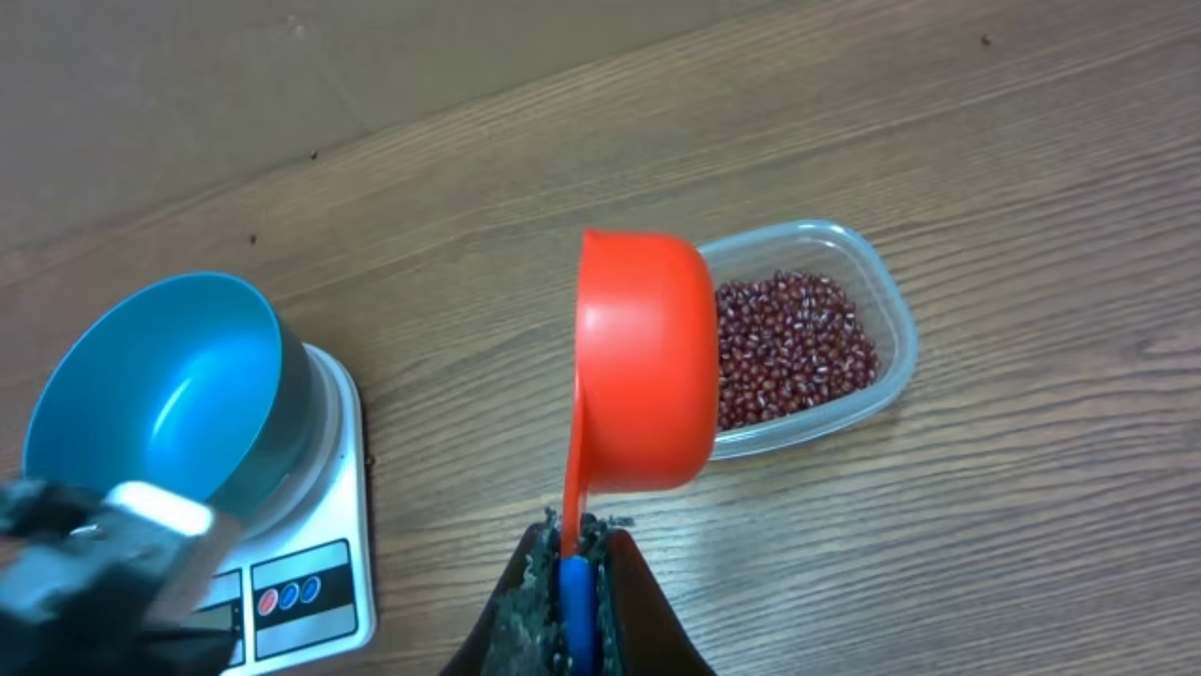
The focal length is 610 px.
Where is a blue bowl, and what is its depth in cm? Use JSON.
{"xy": [177, 406], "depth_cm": 41.9}
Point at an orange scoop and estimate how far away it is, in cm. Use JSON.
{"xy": [644, 415], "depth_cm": 9.3}
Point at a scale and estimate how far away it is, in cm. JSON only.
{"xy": [289, 599], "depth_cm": 36.8}
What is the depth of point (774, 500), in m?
0.354
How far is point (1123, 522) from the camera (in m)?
0.314
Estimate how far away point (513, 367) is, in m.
0.429
